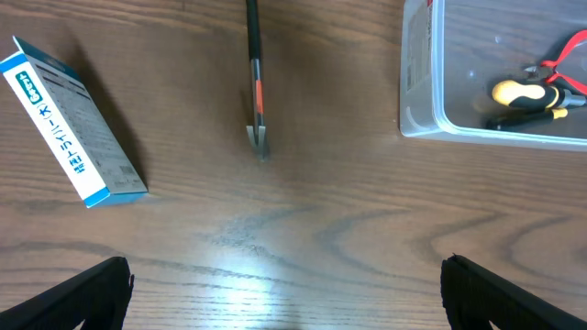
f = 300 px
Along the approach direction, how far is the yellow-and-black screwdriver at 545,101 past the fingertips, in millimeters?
~250 millimeters.

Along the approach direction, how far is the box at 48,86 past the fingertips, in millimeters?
~168 millimeters.

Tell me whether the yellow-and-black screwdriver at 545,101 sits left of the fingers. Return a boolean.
False

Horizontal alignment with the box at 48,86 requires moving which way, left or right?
Left.

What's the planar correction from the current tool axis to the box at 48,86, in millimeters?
198 millimeters to the left and 25 millimeters up.

